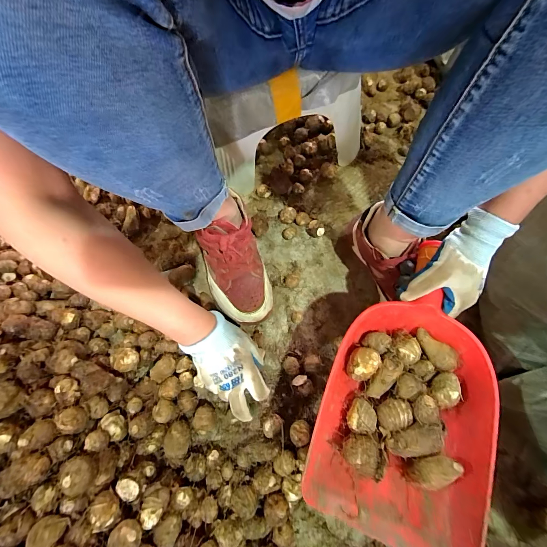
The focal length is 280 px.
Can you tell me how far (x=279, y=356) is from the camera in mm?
455

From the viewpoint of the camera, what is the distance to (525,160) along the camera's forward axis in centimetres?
19.9

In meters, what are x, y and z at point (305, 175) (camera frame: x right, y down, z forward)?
(0.065, -0.199, 0.571)

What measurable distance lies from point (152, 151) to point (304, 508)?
1.494ft

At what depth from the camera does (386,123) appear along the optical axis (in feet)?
2.03

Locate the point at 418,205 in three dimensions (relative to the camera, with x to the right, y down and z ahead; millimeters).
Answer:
(153, -71, 297)

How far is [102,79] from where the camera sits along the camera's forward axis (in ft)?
0.39

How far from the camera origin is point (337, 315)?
18.91 inches

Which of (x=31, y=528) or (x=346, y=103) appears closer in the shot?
(x=31, y=528)

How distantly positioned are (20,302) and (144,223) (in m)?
0.24

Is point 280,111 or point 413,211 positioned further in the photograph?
point 280,111

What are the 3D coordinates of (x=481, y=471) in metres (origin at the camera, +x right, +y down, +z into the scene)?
(0.208, 0.198, 0.282)

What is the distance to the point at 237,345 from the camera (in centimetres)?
36.9

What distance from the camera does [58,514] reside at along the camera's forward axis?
0.32 m

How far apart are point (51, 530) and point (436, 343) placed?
483 millimetres

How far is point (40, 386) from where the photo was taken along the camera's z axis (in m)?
0.40

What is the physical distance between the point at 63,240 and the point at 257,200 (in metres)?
0.38

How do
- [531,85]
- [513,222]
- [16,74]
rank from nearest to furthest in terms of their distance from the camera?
[16,74] → [531,85] → [513,222]

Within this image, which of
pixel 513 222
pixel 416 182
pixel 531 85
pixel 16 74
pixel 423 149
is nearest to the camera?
pixel 16 74

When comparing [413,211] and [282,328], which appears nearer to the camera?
[413,211]

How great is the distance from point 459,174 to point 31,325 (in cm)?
60.5

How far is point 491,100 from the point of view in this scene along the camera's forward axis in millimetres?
174

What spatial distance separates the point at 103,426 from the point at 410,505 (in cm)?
38.0
